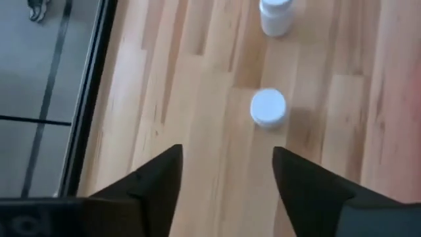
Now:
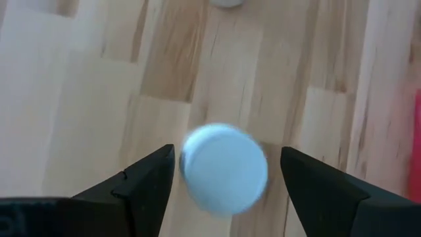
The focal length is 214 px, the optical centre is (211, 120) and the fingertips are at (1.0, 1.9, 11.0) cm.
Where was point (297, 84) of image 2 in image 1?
[324, 73]
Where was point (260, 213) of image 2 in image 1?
[303, 148]
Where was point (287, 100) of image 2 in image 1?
[318, 83]
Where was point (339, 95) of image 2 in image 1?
[357, 77]
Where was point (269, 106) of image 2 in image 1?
[306, 87]
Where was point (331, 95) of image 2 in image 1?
[350, 78]
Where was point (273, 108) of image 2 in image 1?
[309, 88]
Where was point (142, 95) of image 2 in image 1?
[233, 87]
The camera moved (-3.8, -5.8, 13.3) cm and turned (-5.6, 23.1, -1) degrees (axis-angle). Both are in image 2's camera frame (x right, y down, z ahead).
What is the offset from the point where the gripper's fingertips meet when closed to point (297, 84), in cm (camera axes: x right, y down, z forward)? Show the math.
In image 1: (324, 73)
Lens distortion: small
With the camera's turn undone = (324, 73) rotated by (5.6, -23.1, 1) degrees = (231, 58)
Shift in x = 231 - 297 = -66 px
Pixels from centre = 231 - 211 = 20 px
Depth = (focal length * move right - pixels from centre * move ahead) / shift = (214 * (-3.8) - 20 * 13.3) / (-66) = (-813.2 - 266) / (-66) = -1079.2 / (-66) = 16.4 cm
Right of the camera = (x - centre x) * depth / focal length = (297 - 211) * 16.4 / 214 = 6.6 cm
Down from the camera = (y - centre y) * depth / focal length = (84 - 120) * 16.4 / 214 = -2.8 cm
From the fingertips = (right, down, depth) - fingertips = (6.6, -2.8, 16.4) - (1.0, 1.9, 11.0) = (5.6, -4.7, 5.4) cm
Is that point where the fingertips would close? no
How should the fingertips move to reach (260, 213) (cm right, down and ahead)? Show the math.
In image 1: (303, 148)
Lens distortion: small
With the camera's turn undone = (303, 148) rotated by (5.6, -23.1, 1) degrees = (211, 126)
Shift in y = 126 - 213 = -87 px
Pixels from centre = 126 - 120 = 6 px
Depth = (focal length * move down - pixels from centre * move ahead) / shift = (214 * (-5.8) - 6 * 13.3) / (-87) = (-1241.2 - 79.8) / (-87) = -1321 / (-87) = 15.2 cm
Right of the camera = (x - centre x) * depth / focal length = (260 - 211) * 15.2 / 214 = 3.5 cm
Down from the camera = (y - centre y) * depth / focal length = (213 - 120) * 15.2 / 214 = 6.6 cm
From the fingertips = (right, down, depth) - fingertips = (3.5, 6.6, 15.2) - (1.0, 1.9, 11.0) = (2.5, 4.7, 4.2) cm
Is that point where the fingertips would close? no
